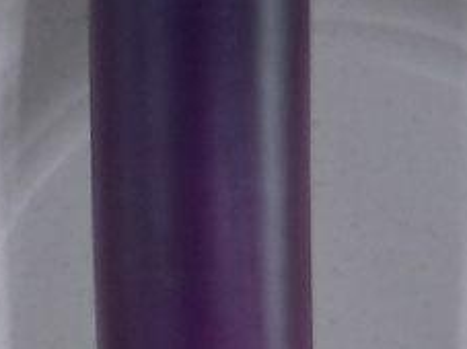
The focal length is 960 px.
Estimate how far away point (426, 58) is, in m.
0.204
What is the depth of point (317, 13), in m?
0.206
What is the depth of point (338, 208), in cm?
20.7
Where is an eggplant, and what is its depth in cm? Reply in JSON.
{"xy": [206, 331], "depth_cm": 17.2}
